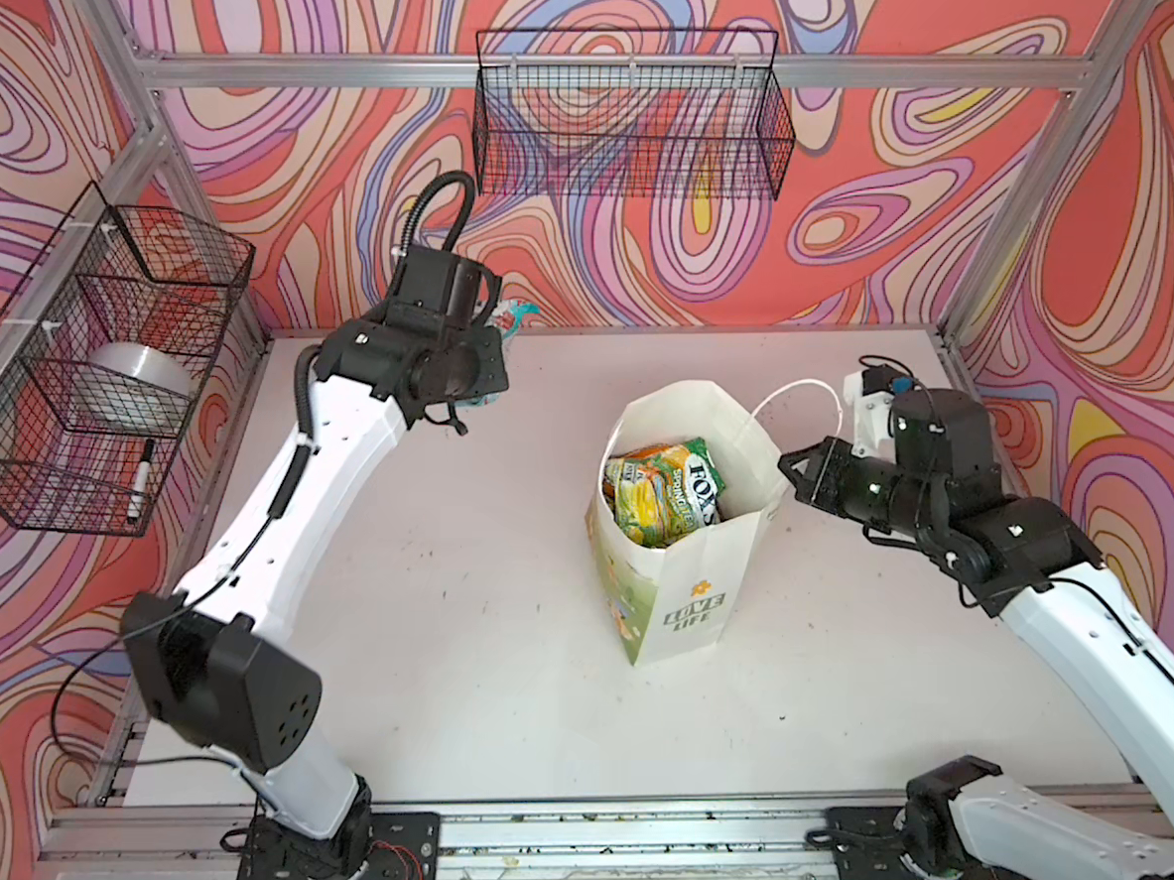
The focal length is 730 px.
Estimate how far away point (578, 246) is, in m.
1.157
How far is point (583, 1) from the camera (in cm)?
89.3
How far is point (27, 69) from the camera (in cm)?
75.4
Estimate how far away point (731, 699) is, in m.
0.855
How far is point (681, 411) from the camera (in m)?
0.829
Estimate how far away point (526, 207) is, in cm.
110.4
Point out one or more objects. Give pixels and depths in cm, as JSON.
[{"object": "aluminium base rail", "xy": [111, 876], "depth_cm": 73.5}, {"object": "silver tape roll", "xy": [145, 368], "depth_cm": 74.6}]
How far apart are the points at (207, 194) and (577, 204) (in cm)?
54.0
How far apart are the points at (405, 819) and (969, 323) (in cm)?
113.6
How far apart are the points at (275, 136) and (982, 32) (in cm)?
93.7
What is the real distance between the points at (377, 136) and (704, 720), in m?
0.866
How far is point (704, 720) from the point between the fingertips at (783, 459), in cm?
32.4
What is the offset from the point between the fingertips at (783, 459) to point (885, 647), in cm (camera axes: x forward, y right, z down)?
14.0, 16.7, 24.4
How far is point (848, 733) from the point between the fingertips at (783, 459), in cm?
33.5
